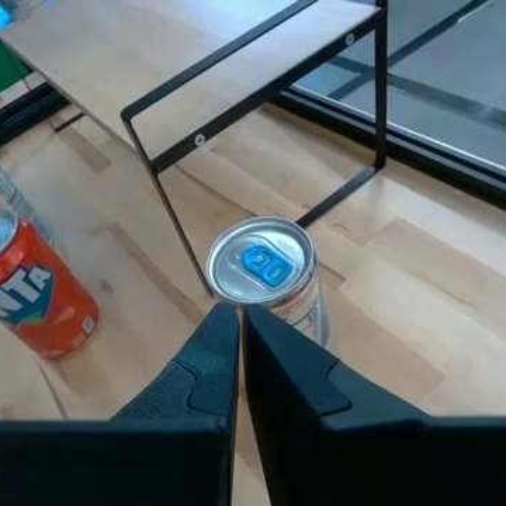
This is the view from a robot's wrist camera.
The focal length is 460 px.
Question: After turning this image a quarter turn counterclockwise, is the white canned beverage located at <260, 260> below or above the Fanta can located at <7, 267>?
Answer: above

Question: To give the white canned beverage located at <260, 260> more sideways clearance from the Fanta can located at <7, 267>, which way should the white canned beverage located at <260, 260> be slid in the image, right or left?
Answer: right

